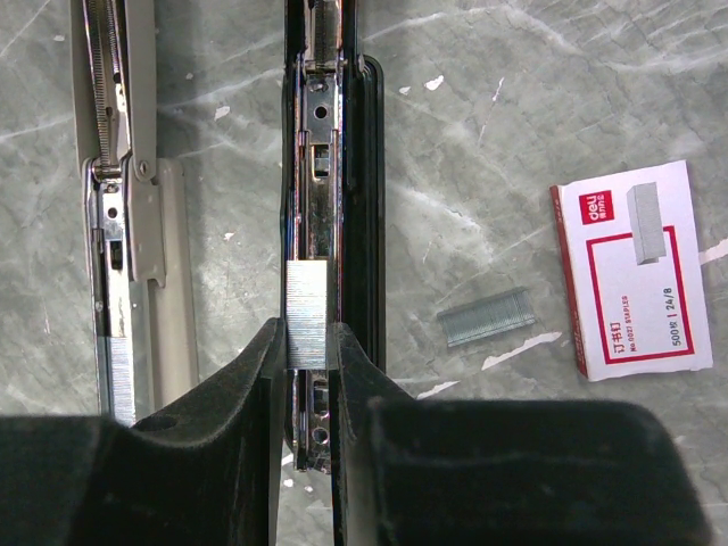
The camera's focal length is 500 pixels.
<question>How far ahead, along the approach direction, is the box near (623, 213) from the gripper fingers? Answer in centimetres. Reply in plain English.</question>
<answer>Counting only the direction the gripper points, the box near (623, 213) is ahead of the jaw tips by 3.6 centimetres.</answer>
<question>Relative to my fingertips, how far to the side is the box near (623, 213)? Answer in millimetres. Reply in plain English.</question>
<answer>The off-center distance of the box near (623, 213) from the gripper centerline is 102 millimetres to the right.</answer>
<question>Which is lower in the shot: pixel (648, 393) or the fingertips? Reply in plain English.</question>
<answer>Pixel (648, 393) is lower in the shot.</answer>
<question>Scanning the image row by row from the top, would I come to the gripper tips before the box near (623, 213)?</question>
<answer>No.</answer>
